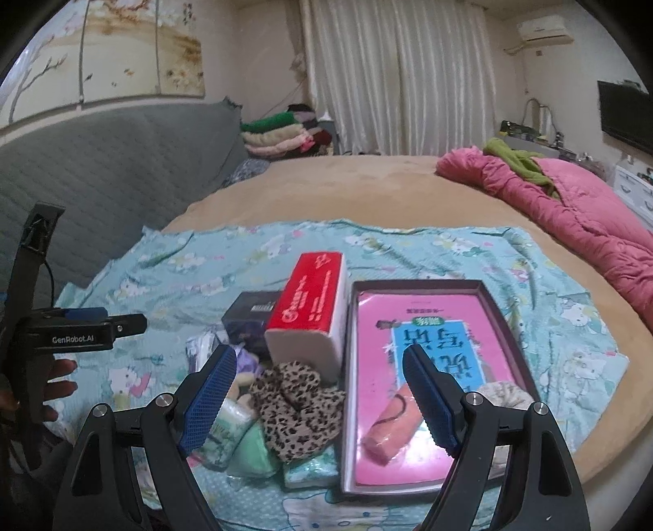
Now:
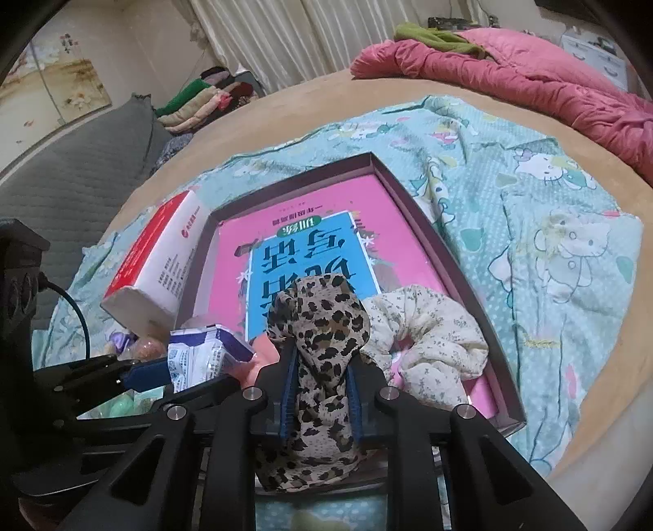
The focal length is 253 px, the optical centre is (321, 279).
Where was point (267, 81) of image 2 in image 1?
[345, 136]
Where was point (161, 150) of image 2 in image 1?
[236, 166]
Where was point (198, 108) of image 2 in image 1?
[282, 140]
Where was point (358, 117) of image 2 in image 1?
[454, 229]
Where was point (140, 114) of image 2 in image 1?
[228, 120]
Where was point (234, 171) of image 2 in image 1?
[344, 236]
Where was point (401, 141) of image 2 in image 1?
[490, 269]
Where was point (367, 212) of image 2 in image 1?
[474, 325]
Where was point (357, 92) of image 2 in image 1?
[444, 195]
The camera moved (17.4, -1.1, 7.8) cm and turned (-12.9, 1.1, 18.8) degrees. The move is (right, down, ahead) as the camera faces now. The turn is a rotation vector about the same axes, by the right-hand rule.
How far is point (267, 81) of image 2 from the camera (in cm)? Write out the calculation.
In image 1: (345, 136)
Lens distortion: too large to triangulate
Depth by eye ≈ 199.1 cm
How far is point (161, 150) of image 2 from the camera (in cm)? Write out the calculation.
In image 1: (236, 166)
Lens distortion: too large to triangulate
Depth by eye ≈ 125.1 cm
